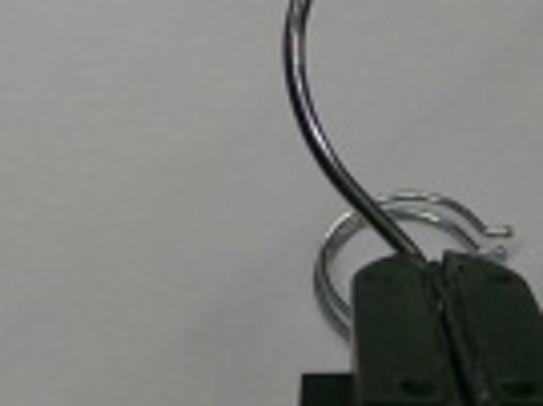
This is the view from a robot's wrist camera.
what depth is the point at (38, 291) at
9.9 in.
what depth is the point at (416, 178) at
10.4 in.
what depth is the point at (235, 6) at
12.9 in.
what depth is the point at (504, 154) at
10.5 in.
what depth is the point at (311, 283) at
9.5 in.
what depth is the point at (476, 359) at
3.2 in.
